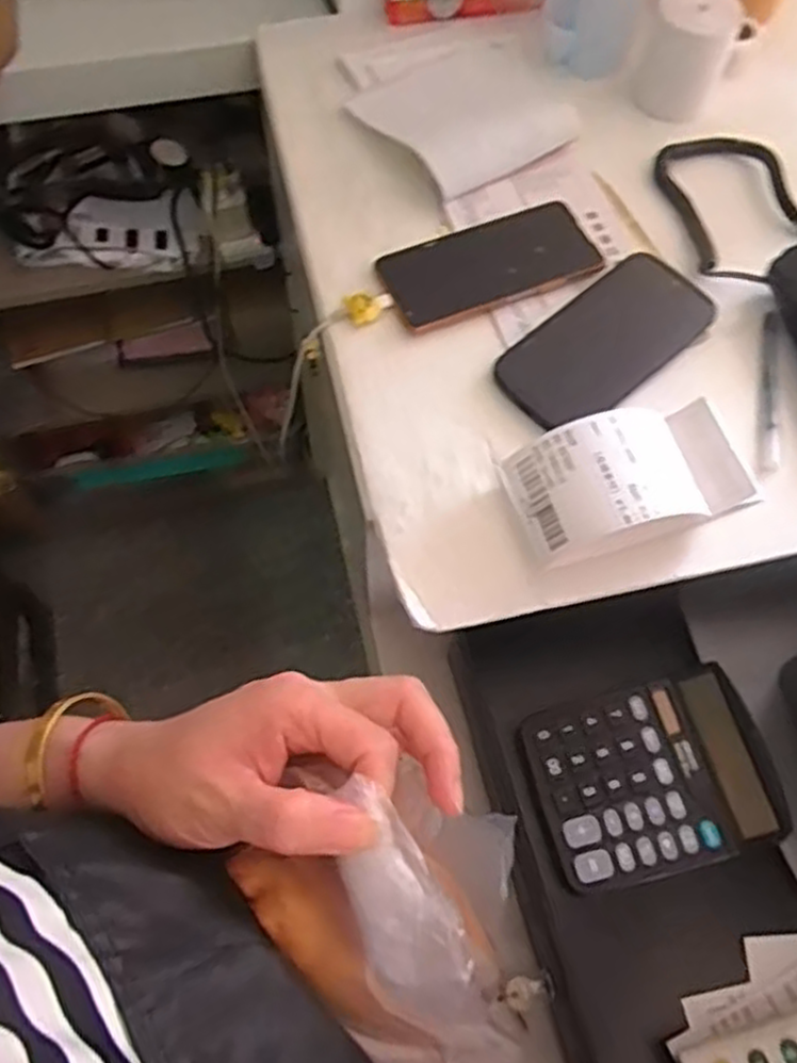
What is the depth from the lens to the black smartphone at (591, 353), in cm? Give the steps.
Opposite edges: (522, 409), (688, 279)
Physical size across the view ~ 15.2 cm
Apparent size = sqrt((688 - 522)**2 + (409 - 279)**2) = 211 px
Focal length ~ 800 px
Depth = focal length * physical size / apparent size = 800 * 15.2 / 211 = 57.6 cm
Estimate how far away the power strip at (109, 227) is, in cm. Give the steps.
Opposite edges: (13, 246), (205, 234)
Physical size across the view ~ 23.1 cm
Apparent size = sqrt((205 - 13)**2 + (246 - 234)**2) = 192 px
Depth = focal length * physical size / apparent size = 800 * 23.1 / 192 = 96.2 cm
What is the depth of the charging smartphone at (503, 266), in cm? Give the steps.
Opposite edges: (391, 300), (586, 234)
Physical size across the view ~ 15.6 cm
Apparent size = sqrt((586 - 391)**2 + (300 - 234)**2) = 206 px
Depth = focal length * physical size / apparent size = 800 * 15.6 / 206 = 60.6 cm
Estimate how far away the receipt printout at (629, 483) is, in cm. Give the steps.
Opposite edges: (513, 510), (730, 441)
Physical size across the view ~ 14.6 cm
Apparent size = sqrt((730 - 513)**2 + (510 - 441)**2) = 228 px
Depth = focal length * physical size / apparent size = 800 * 14.6 / 228 = 51.2 cm
